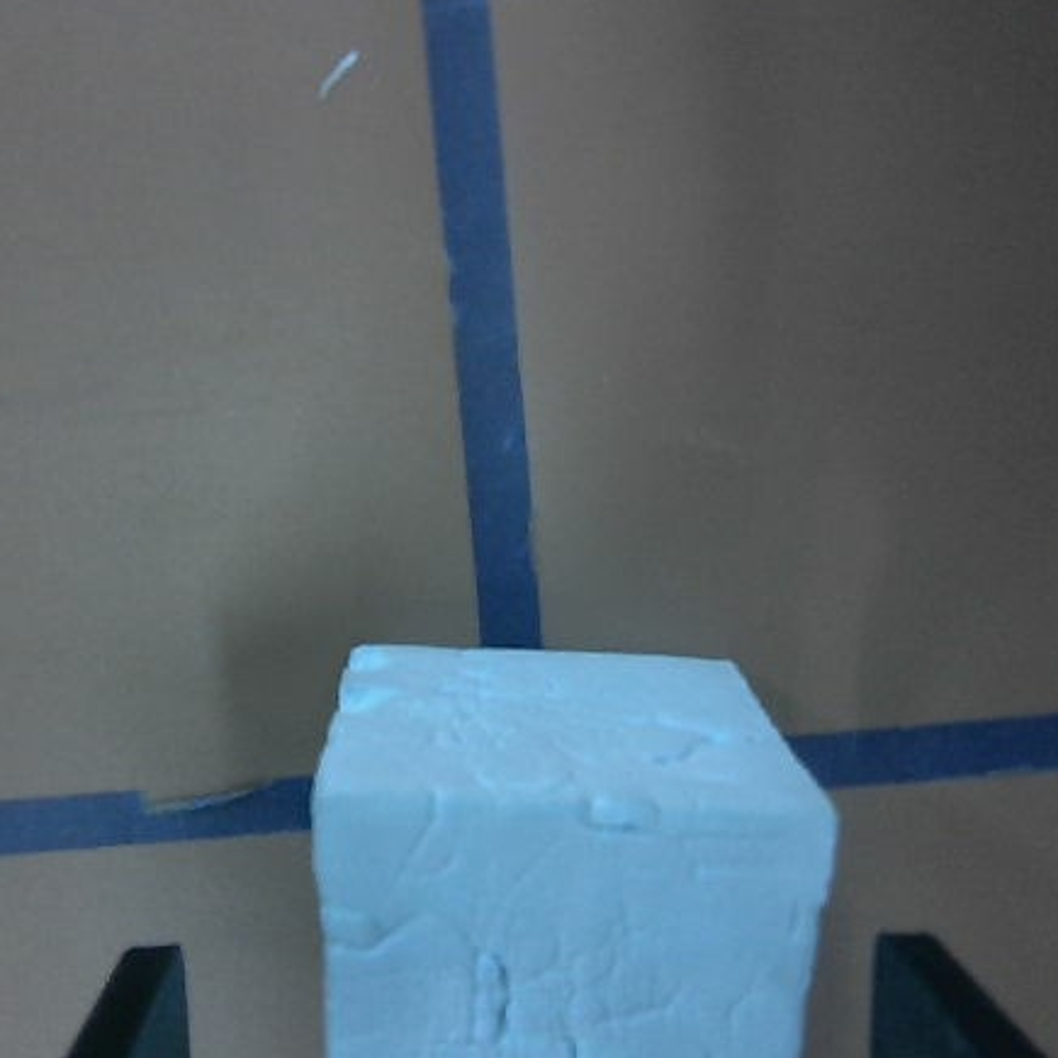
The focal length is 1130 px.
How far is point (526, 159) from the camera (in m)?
0.17
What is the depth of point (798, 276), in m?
0.17
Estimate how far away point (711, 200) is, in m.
0.17
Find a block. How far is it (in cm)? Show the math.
Location: (577, 847)
Edges: (319, 893), (825, 893)
Apparent span = 825 - 319 = 506 px
True span ≈ 5.7 cm
Distance from the camera = focal length * true span / apparent span = 1130 * 5.7 / 506 = 12.7 cm
